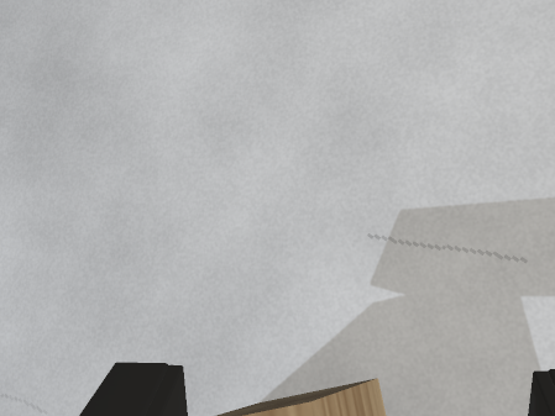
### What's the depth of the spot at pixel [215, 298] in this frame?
~5 in.

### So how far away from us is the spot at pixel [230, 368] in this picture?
~5 in.

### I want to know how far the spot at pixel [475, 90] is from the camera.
~5 in.

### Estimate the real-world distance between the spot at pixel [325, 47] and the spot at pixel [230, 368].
~3 in.

